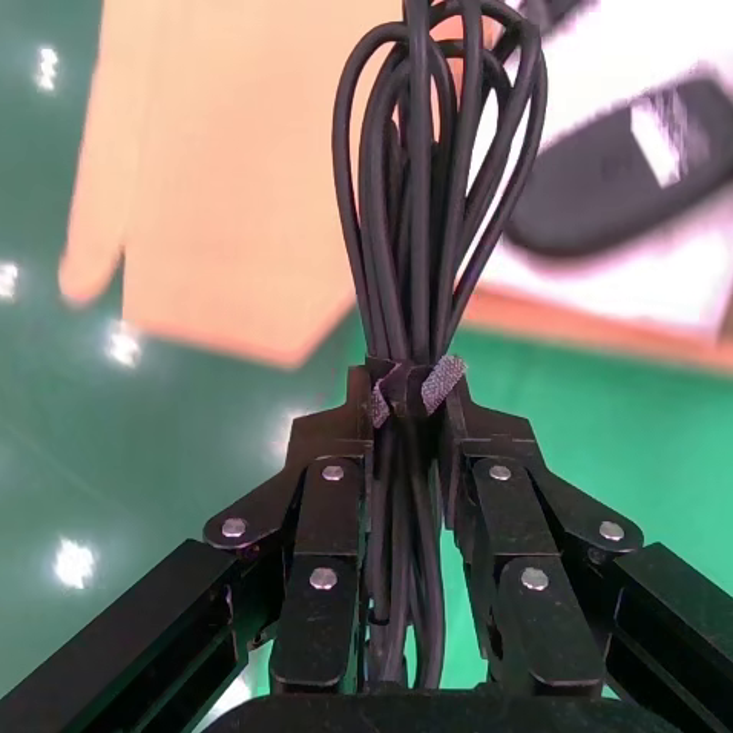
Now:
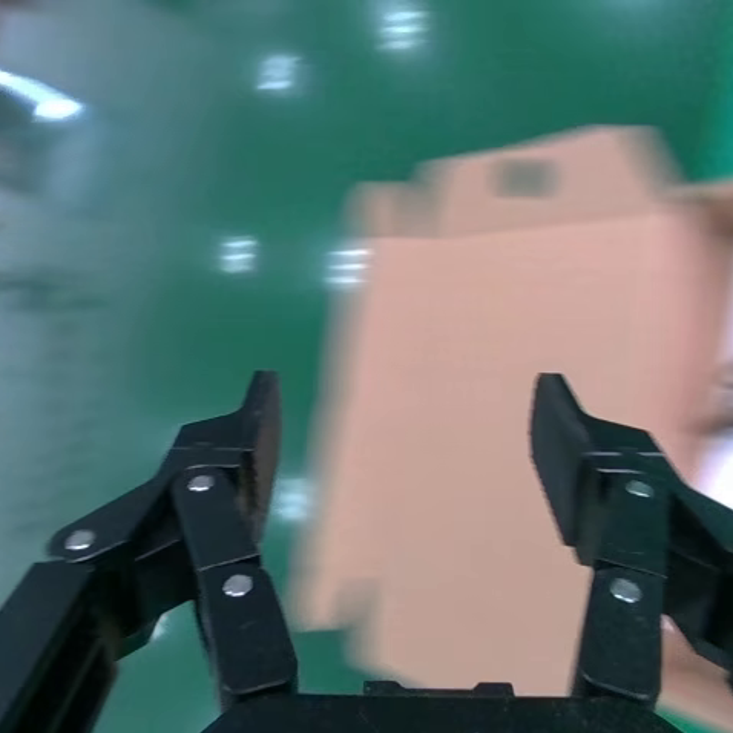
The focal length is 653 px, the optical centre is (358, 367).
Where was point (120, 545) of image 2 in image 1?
on the gripper
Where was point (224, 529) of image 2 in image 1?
on the gripper
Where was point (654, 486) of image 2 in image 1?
on the gripper
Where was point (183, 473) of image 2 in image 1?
on the gripper
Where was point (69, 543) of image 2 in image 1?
on the gripper
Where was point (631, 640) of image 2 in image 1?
on the gripper
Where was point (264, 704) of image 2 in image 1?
on the gripper
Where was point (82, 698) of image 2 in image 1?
on the gripper
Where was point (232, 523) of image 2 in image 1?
on the gripper
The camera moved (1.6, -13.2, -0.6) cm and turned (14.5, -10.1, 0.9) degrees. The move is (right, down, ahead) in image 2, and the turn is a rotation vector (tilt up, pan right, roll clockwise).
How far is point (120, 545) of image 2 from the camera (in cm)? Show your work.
Match in image 1: it moves with the camera, so can't triangulate
Estimated depth ≈ 10.1 cm
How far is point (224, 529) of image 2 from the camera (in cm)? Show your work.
Match in image 1: it moves with the camera, so can't triangulate
Estimated depth ≈ 10.3 cm
